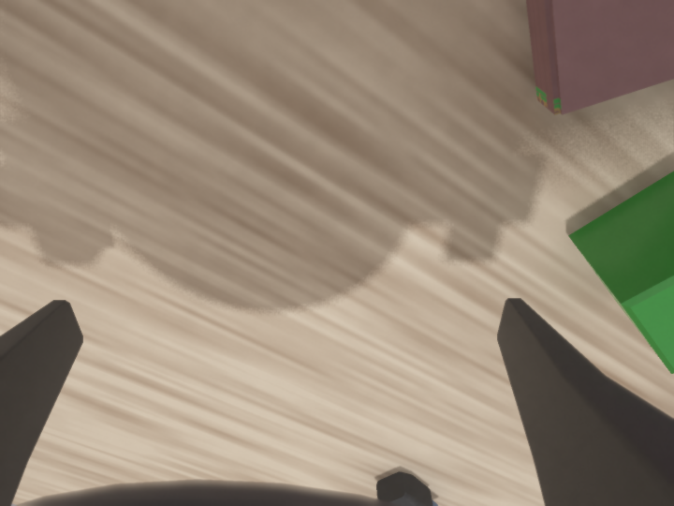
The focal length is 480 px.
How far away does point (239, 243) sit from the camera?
0.12 meters

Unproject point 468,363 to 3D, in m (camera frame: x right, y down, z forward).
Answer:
(0.042, 0.035, 0.152)

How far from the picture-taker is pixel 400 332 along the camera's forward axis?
0.14 m

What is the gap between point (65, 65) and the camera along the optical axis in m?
0.10

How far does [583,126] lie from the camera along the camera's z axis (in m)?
0.11

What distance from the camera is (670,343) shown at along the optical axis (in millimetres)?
107

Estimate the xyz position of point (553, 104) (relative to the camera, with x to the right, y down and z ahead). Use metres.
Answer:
(0.043, -0.029, 0.095)

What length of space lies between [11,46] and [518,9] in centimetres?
10.3

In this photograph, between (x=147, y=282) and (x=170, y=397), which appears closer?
(x=147, y=282)

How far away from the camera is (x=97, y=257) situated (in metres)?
0.13

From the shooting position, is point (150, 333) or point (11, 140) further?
point (150, 333)

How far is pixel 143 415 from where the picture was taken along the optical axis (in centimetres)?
16.5

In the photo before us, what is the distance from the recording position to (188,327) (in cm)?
14.2

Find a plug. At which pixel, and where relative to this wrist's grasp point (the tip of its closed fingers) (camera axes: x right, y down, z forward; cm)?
[403,490], offset (3.5, 7.4, 7.6)

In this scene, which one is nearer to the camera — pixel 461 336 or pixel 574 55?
pixel 574 55

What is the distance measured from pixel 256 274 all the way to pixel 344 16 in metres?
0.07

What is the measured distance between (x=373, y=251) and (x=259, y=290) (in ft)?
0.11

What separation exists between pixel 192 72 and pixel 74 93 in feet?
0.09
